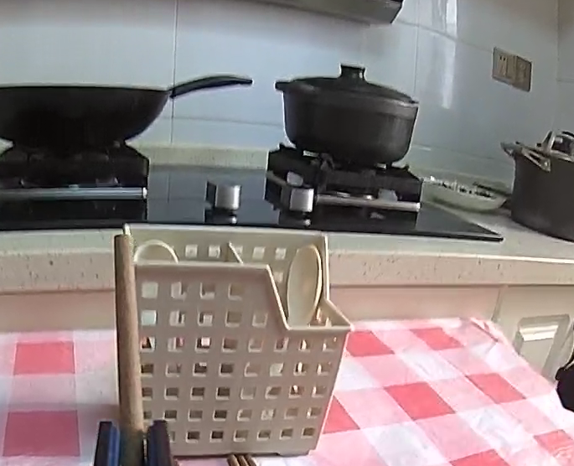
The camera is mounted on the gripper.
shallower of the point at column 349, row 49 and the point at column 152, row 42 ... point at column 152, row 42
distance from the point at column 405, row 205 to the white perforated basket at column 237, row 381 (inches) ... 24.2
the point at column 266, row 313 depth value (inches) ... 12.5
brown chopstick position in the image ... column 128, row 339
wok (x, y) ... column 69, row 108
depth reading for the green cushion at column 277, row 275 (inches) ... No green cushion visible.
